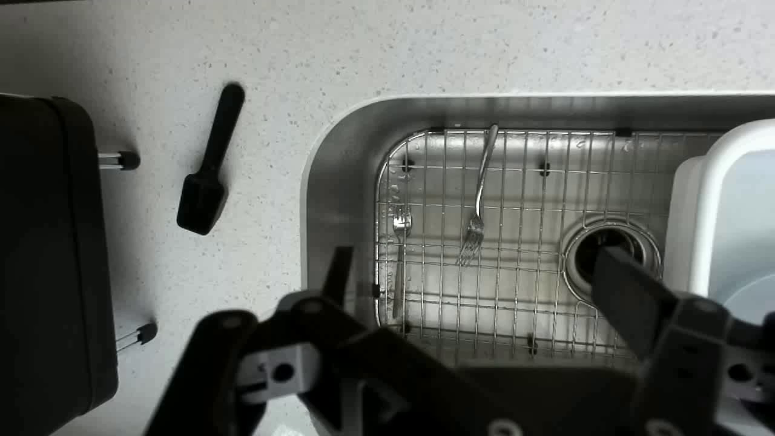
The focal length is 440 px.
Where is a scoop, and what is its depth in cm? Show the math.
Position in the image: (203, 195)
Endpoints: (196, 232), (227, 84)
Span in the image = √((227 - 196)² + (232 - 84)²) = 151 px
True span ≈ 14.9 cm
Distance = focal length · true span / span in the image = 440 · 14.9 / 151 = 43.4 cm
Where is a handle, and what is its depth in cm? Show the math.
Position in the image: (232, 94)
Endpoints: (209, 171), (236, 83)
Span in the image = √((236 - 209)² + (171 - 83)²) = 92 px
True span ≈ 9.0 cm
Distance = focal length · true span / span in the image = 440 · 9.0 / 92 = 43.0 cm
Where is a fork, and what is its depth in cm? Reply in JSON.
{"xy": [474, 232], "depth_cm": 61.5}
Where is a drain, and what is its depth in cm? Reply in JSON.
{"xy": [609, 232], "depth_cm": 60.7}
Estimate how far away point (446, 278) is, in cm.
65.4
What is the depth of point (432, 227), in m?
0.65
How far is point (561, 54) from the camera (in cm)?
37.1
